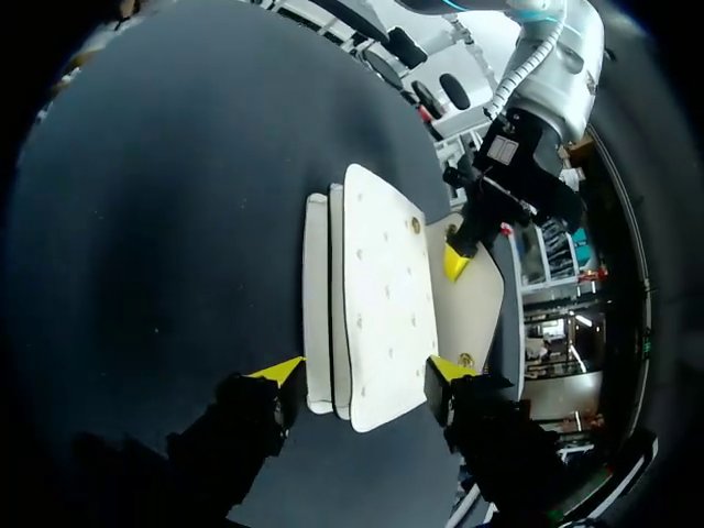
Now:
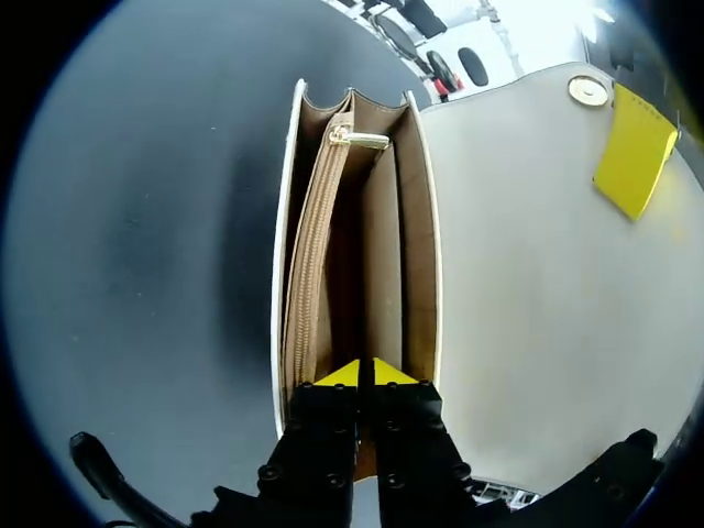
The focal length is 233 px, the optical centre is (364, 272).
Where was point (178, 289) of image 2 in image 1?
[276, 284]
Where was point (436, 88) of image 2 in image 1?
[421, 116]
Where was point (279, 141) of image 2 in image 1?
[337, 171]
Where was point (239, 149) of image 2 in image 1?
[311, 175]
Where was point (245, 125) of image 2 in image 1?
[311, 157]
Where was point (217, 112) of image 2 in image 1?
[288, 143]
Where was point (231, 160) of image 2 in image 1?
[307, 183]
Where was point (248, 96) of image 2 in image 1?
[307, 132]
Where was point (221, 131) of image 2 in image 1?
[295, 159]
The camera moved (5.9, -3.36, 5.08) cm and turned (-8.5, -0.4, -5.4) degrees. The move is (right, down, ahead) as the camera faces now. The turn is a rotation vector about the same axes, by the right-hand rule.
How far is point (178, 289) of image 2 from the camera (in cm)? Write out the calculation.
Same point in image 1: (276, 284)
Lens distortion: too large to triangulate
Estimated depth ~ 12.0 cm
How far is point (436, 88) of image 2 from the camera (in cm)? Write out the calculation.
Same point in image 1: (421, 116)
Lens distortion: too large to triangulate
Estimated depth ~ 233.7 cm
